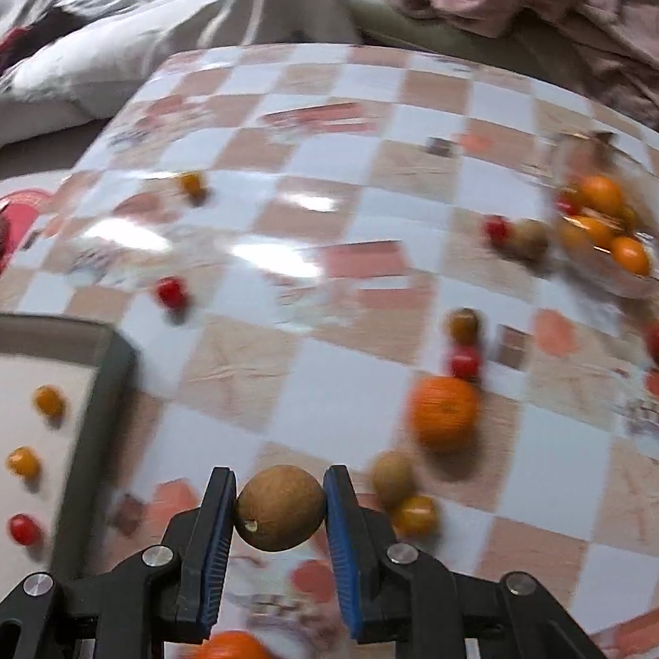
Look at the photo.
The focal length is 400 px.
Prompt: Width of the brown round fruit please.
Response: 2.7 cm.

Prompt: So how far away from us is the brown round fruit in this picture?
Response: 10.3 cm.

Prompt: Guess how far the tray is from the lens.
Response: 22.8 cm.

